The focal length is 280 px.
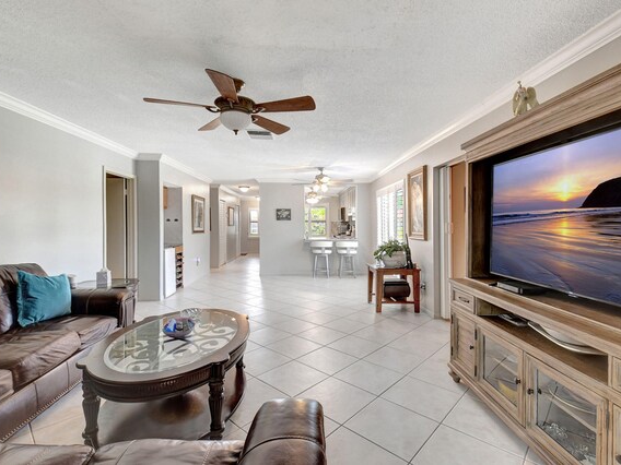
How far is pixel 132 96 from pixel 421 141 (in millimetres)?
3440

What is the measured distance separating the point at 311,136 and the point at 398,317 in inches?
108

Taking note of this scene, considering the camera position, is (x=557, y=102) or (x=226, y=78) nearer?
(x=557, y=102)

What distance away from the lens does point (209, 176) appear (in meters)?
6.86

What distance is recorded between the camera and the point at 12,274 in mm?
2493

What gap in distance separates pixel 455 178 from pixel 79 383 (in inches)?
171

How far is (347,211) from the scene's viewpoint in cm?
870

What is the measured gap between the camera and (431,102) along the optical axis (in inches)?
105

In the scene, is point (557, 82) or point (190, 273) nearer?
point (557, 82)

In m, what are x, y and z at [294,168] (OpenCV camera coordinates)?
(-0.31, -1.30, 5.78)

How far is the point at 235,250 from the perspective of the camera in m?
11.0

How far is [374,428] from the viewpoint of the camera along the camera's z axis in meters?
1.76

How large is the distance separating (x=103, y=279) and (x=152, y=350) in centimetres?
179

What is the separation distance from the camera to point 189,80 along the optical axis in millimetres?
2296

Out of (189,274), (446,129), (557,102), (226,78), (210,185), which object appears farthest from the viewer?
(210,185)

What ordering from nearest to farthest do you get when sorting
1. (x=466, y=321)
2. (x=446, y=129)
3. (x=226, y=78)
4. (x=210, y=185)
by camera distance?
(x=226, y=78) → (x=466, y=321) → (x=446, y=129) → (x=210, y=185)

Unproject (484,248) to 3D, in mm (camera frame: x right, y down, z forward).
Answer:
(1445, 131, 2314)

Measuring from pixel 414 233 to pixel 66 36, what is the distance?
428 cm

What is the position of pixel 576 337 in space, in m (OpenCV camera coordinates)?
(1.20, 0.48, 1.25)

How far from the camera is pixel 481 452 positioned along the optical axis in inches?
60.9

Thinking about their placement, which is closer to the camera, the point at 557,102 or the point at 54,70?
the point at 557,102

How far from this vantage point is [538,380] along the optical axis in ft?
4.95

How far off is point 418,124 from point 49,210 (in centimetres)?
427
